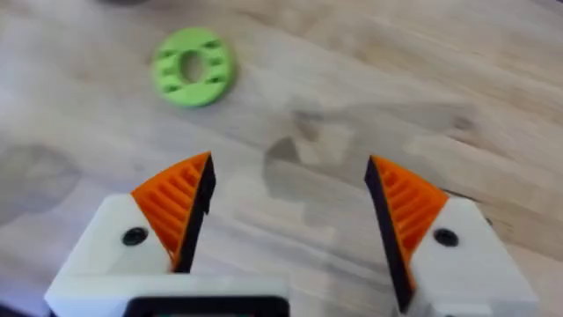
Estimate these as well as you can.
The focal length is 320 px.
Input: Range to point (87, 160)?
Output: Roughly 16.3 inches
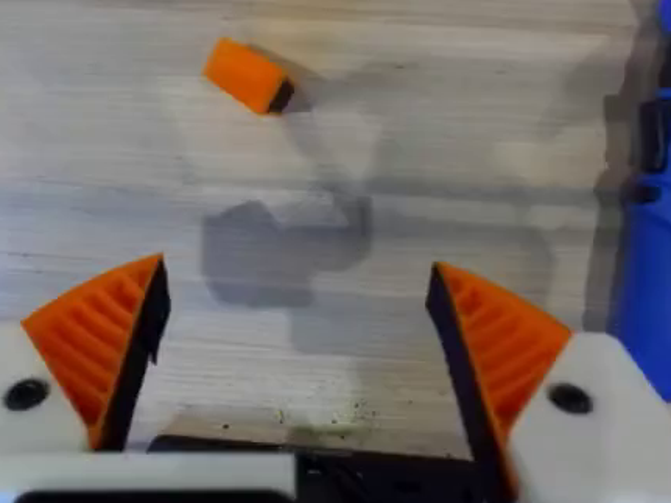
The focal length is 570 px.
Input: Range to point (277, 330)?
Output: Roughly 13.1 inches
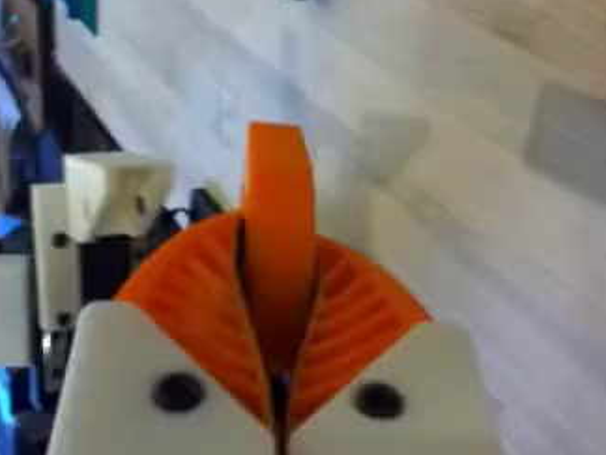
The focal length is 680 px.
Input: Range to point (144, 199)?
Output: Roughly 12.4 inches
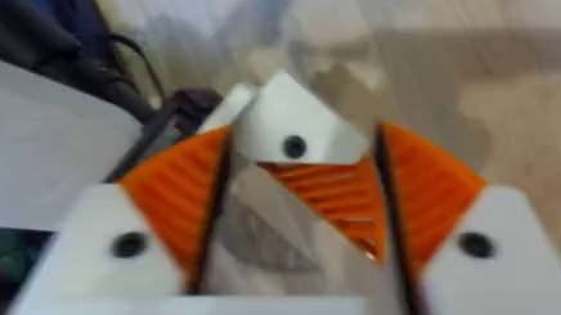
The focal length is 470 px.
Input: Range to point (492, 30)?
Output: Roughly 13.0 inches
